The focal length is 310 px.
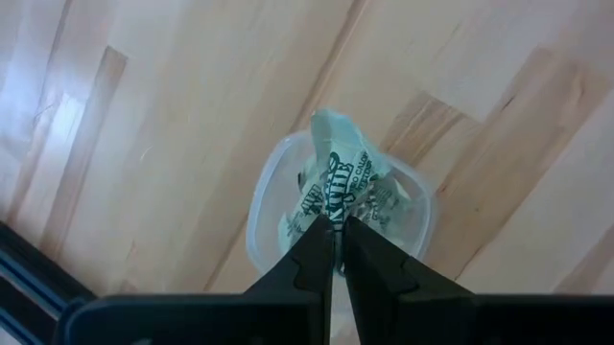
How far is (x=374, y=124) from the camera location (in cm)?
19.4

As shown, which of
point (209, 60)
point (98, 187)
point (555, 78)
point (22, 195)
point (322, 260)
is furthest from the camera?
point (22, 195)

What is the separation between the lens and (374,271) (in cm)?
6.8

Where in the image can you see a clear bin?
[261,222]

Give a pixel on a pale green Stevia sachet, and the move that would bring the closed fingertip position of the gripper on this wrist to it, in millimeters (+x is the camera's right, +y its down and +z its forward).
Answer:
(338, 172), offset (-1, -20, -7)

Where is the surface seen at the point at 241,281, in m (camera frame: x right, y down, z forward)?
(-0.052, 0.080, 0.235)

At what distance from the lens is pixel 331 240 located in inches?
3.38

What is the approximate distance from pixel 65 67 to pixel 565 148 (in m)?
0.36

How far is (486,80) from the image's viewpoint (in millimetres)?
175

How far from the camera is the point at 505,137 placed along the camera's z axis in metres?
0.18

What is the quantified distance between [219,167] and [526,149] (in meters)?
0.20

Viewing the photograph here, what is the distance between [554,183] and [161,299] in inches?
8.17

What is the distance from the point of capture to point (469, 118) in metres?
0.18

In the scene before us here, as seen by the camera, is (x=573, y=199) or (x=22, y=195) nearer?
(x=573, y=199)

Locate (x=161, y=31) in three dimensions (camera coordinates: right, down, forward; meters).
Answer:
(-0.108, -0.105, 0.224)

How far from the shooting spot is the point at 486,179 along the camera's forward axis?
182 mm

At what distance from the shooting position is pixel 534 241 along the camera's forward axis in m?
0.18

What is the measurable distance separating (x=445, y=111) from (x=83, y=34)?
27.5 centimetres

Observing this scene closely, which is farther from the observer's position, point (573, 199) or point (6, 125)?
point (6, 125)
